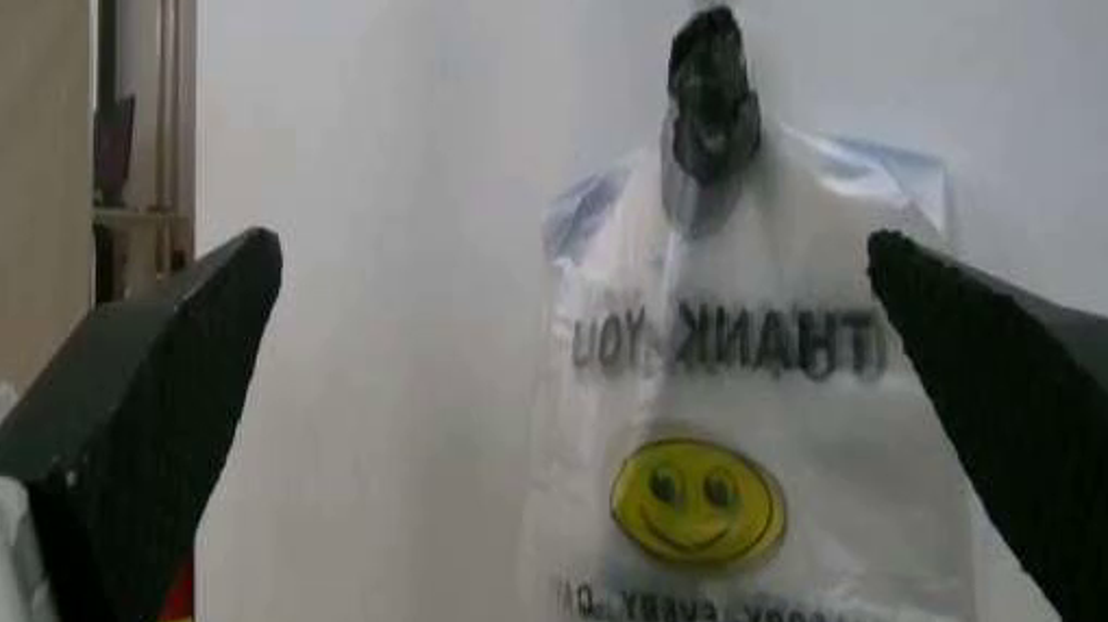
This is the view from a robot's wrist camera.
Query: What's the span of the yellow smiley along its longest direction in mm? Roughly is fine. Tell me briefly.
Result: Best guess, 111 mm.
